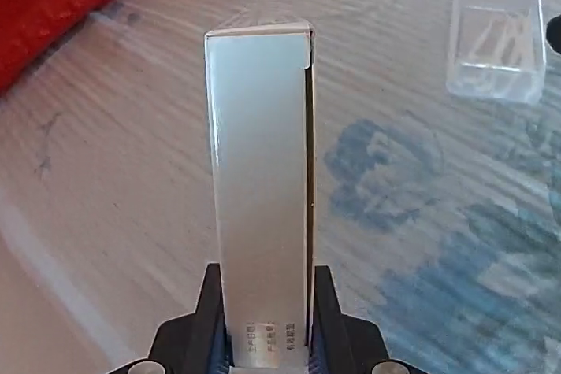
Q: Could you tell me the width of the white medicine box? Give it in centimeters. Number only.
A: 1.7
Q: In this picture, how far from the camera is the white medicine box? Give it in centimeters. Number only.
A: 8.2
